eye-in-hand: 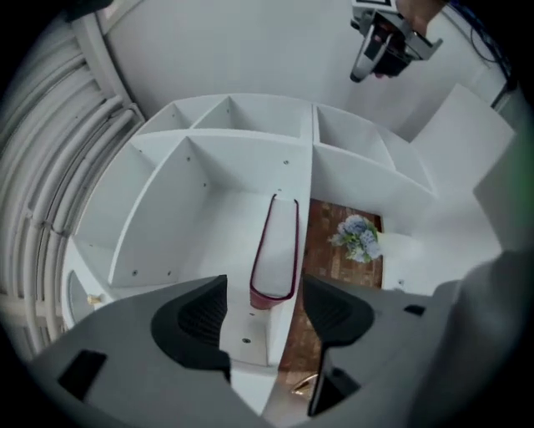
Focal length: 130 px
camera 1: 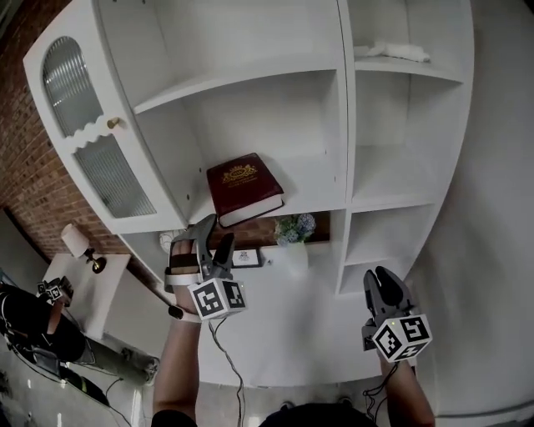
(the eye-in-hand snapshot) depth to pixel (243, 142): 275 mm.
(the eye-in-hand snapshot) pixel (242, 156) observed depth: 320 mm.
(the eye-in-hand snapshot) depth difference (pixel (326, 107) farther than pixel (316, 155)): 75 mm.
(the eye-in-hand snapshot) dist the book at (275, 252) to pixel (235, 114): 586 mm.
